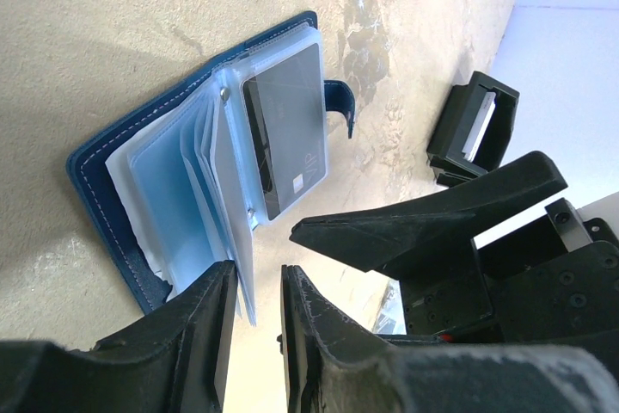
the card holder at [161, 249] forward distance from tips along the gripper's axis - 0.6 inches
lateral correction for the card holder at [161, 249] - 1.7 inches left
